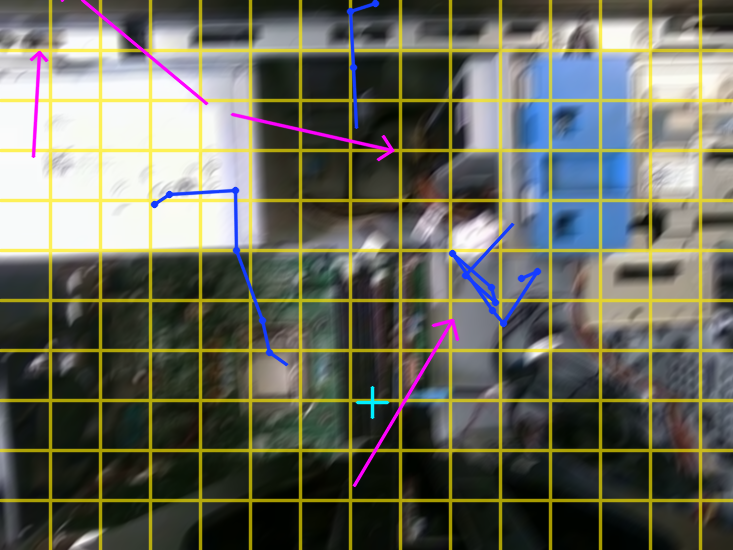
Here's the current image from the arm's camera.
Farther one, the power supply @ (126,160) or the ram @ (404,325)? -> The ram.
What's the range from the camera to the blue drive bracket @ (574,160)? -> 19.4 centimeters.
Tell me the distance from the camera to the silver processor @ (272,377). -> 34.3 centimeters.
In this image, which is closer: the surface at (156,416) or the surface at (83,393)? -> The surface at (83,393).
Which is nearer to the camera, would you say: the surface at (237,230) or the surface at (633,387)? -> The surface at (237,230).
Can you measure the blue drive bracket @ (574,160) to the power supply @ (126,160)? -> 19.3 centimeters.
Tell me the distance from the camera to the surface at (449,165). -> 24.5 centimeters.
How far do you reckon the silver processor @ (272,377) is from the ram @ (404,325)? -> 10.8 centimeters.
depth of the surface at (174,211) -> 19.6 centimeters.
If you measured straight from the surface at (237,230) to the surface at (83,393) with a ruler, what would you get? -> 15.4 centimeters.
